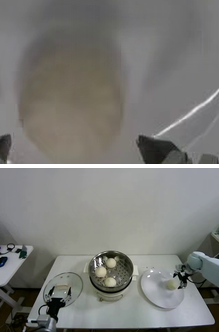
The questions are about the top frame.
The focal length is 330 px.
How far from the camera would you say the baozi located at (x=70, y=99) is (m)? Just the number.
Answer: 0.269
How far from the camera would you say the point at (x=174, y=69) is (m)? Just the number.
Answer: 0.288
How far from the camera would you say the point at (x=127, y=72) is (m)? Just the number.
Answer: 0.279
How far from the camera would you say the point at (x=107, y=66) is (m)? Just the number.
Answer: 0.273
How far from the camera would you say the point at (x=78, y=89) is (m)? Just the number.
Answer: 0.269
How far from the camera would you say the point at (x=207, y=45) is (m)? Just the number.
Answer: 0.291
